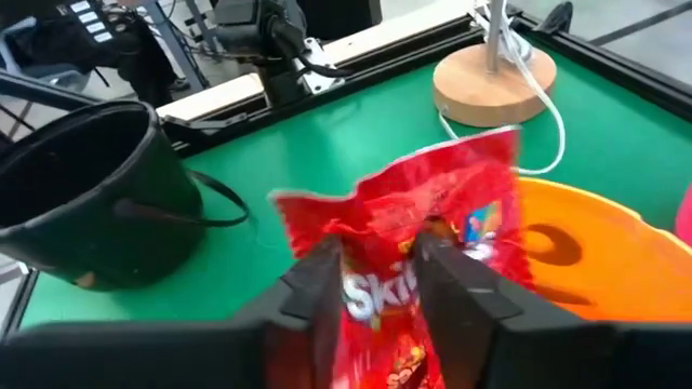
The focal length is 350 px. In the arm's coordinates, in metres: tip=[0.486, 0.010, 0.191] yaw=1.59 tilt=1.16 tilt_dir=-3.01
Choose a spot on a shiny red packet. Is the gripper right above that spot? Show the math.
Shiny red packet: at (396, 223)
Spot straight below the gripper: (378, 252)
Error right in the image ≈ 0.007 m
Error up in the image ≈ 0.005 m
Image right, in the arm's axes = (cos(yaw), sin(yaw)) = (cos(1.59), sin(1.59)) = (-0.019, 1.000)
Image up, in the arm's axes = (-sin(yaw), cos(yaw)) = (-1.000, -0.019)
Move = error right · image right + error up · image up = 0.007 · (-0.019, 1.000) + 0.005 · (-1.000, -0.019) = (-0.005, 0.007) m
Goal = tip + move = (0.486, 0.010) + (-0.005, 0.007) = (0.481, 0.017) m
Length of the move = √((-0.005)² + 0.007²) = 0.009 m
Lined up (within 0.02 m)? 0.009 < 0.02, so yes
